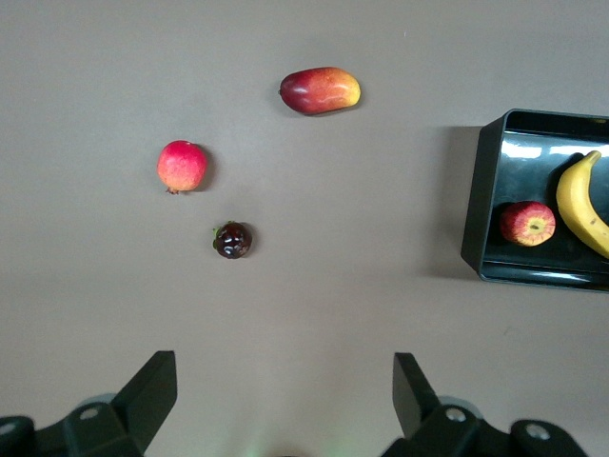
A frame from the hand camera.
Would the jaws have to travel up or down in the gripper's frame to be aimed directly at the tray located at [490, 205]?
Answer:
up
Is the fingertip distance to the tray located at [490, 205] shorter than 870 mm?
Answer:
yes
